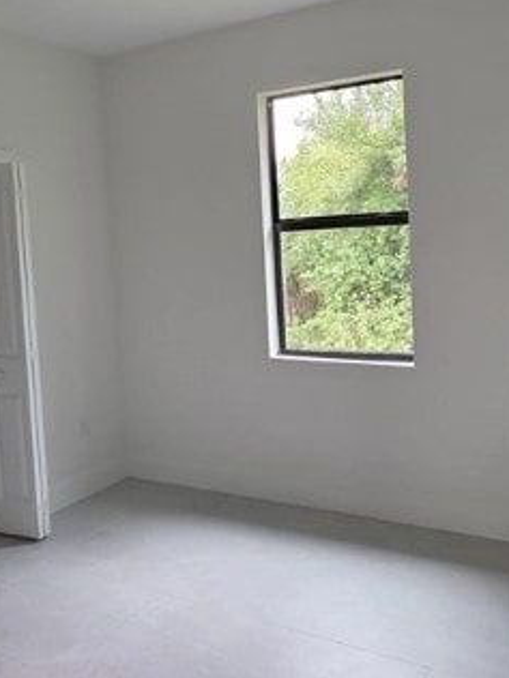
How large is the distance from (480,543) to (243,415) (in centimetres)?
147

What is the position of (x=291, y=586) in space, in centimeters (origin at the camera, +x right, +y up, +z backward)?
(18, -105, -296)

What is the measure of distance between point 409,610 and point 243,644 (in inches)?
26.5

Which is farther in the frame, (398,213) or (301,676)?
(398,213)

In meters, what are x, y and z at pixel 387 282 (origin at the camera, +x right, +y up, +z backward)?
(0.73, 0.33, -3.41)

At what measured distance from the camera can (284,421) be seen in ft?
12.4

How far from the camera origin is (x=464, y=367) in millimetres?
3149

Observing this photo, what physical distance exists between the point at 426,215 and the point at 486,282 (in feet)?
1.44

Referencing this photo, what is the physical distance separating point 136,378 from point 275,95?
6.62ft

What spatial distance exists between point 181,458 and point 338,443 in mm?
1120

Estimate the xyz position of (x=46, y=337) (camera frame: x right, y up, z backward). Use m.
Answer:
(-1.20, 0.04, -3.89)

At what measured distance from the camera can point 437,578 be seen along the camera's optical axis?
292cm

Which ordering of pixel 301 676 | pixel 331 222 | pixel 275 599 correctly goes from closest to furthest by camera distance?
pixel 301 676 → pixel 275 599 → pixel 331 222

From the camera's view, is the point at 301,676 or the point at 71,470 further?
the point at 71,470

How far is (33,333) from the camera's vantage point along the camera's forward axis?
3.51 metres

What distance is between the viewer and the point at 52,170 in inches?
151

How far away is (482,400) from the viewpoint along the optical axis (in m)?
3.13

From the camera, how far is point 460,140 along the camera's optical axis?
297 centimetres

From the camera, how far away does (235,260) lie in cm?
378

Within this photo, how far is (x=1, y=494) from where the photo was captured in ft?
12.2

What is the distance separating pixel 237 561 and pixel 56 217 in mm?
2202

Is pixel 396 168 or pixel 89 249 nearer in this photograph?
pixel 396 168

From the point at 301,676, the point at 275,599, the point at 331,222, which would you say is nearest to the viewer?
the point at 301,676
